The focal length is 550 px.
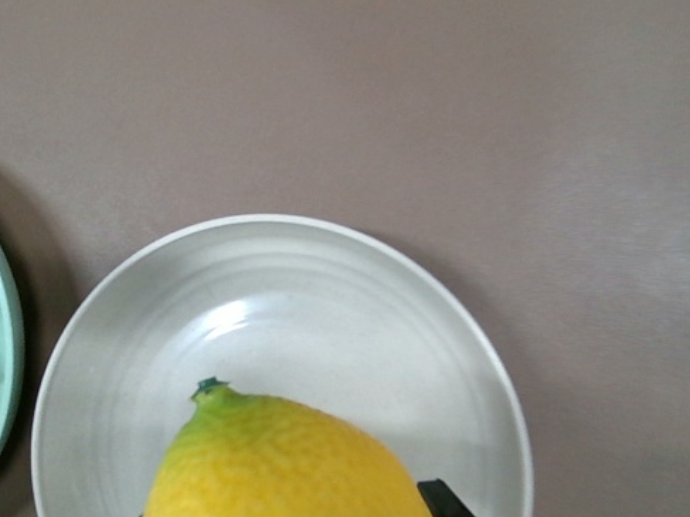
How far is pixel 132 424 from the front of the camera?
22.7 centimetres

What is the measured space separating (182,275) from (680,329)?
197 millimetres

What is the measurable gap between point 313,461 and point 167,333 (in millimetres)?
129

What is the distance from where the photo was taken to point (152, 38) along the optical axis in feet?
0.82

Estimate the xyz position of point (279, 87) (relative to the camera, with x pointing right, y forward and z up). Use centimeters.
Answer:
(-2.8, 23.8, 7.3)

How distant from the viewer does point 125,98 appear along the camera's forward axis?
9.85 inches

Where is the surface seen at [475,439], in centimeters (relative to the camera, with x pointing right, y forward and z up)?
(5.0, 20.5, -6.9)

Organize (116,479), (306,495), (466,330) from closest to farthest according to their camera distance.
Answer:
(306,495)
(466,330)
(116,479)

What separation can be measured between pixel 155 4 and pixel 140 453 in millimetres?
196

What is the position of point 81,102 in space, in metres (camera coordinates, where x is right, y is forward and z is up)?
(-0.120, 0.254, 0.071)

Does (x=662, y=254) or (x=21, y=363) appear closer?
(x=662, y=254)

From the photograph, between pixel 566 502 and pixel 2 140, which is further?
pixel 2 140

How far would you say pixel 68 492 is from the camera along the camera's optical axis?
215mm

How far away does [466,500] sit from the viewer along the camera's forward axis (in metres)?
0.21

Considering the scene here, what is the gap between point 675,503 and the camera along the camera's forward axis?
20.6cm

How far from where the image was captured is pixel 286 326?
223 mm

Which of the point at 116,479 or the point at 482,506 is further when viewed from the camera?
the point at 116,479

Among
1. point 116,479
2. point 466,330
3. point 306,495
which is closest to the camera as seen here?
point 306,495

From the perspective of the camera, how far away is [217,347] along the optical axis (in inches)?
8.90

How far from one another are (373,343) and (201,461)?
0.366ft

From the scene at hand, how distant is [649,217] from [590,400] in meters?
0.07

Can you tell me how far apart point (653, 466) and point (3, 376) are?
27.3 centimetres

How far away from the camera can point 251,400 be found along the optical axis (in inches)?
5.27
